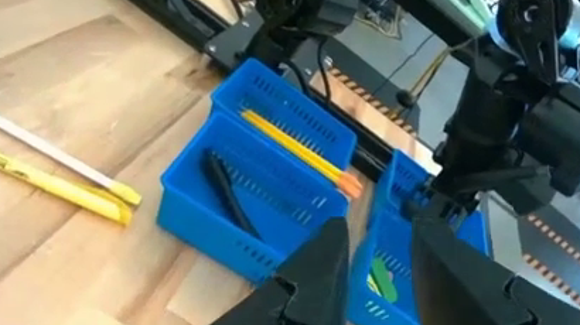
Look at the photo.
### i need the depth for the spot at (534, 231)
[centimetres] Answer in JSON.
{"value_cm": 291.1}

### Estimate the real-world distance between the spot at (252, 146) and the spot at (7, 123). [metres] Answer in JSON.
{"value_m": 0.190}

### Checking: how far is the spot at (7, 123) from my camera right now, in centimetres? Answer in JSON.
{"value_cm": 37.1}

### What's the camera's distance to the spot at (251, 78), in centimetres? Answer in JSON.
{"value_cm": 52.8}

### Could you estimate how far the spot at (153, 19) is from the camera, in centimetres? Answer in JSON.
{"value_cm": 56.9}

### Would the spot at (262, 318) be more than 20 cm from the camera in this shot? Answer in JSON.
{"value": false}

